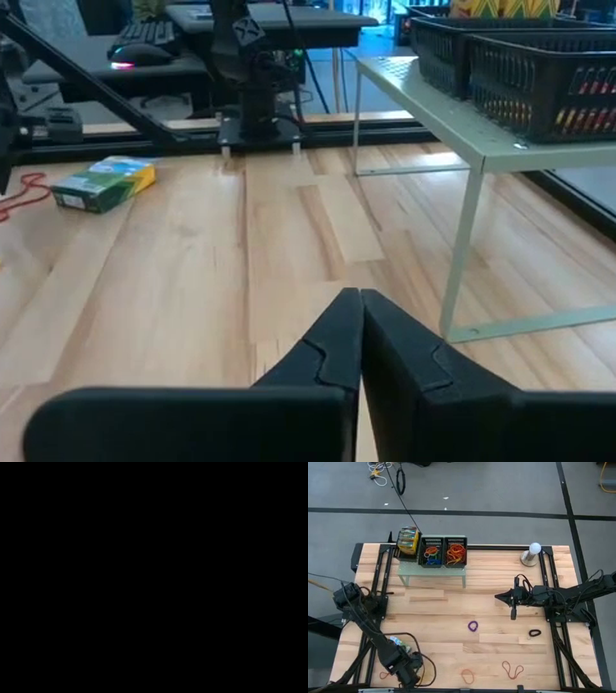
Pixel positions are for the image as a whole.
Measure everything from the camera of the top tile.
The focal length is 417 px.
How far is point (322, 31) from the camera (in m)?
1.021
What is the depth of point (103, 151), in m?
0.615
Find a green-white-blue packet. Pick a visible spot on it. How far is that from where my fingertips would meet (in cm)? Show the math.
Where the fingertips would meet: at (366, 305), depth ≈ 10.9 cm
Green-white-blue packet: at (106, 182), depth ≈ 49.4 cm
Ahead = object depth - fingertip depth = 49.4 - 10.9 = 38.5 cm
Right of the fingertips ≈ -27.4 cm
Down from the fingertips ≈ -8.0 cm
Total distance = √(ahead² + right² + down²) = √(38.5² + (-27.4)² + (-8.0)²) = 47.9 cm
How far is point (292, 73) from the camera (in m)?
0.628
